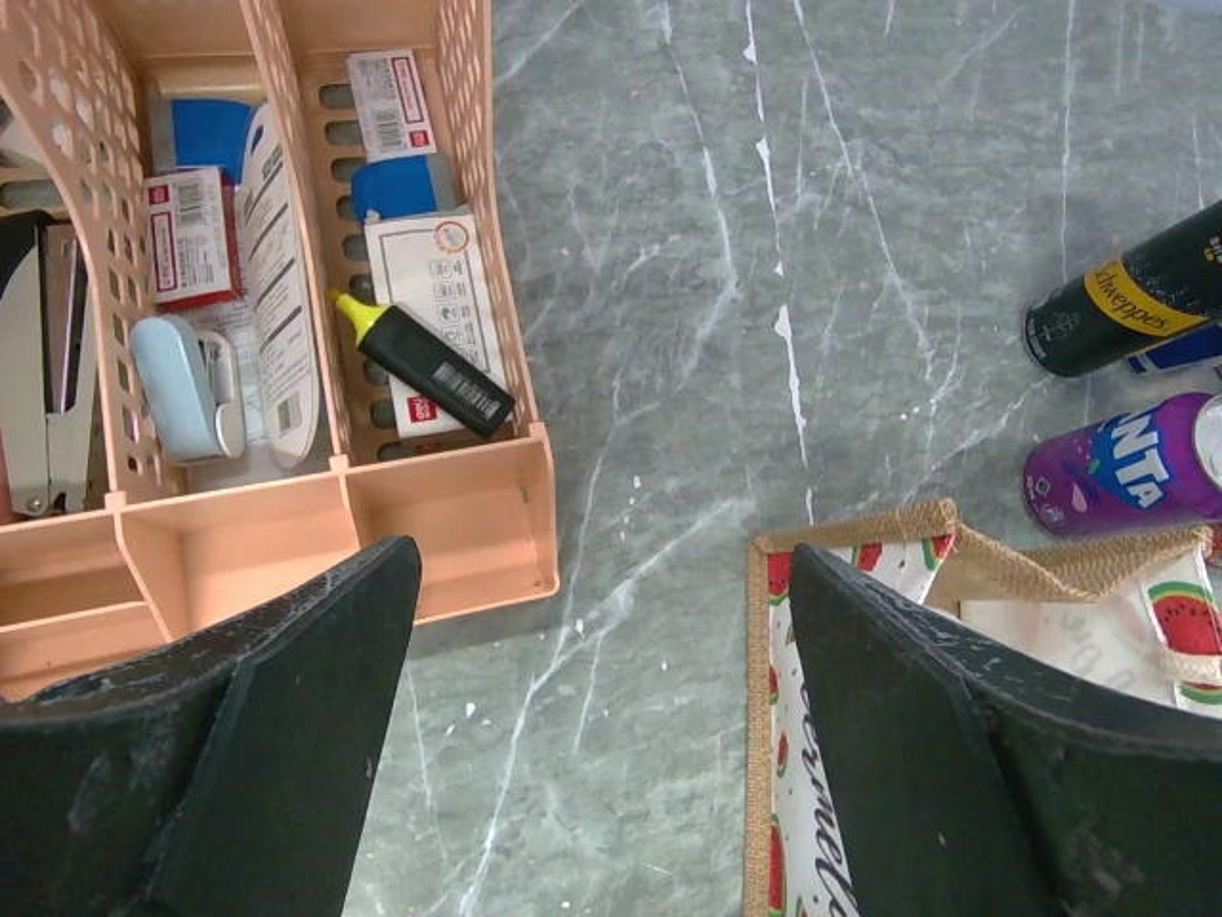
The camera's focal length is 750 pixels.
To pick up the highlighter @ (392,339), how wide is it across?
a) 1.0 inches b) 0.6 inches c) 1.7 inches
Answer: a
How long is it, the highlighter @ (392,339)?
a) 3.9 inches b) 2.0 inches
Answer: a
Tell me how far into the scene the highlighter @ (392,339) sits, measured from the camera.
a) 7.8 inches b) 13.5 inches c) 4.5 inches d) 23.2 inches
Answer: b
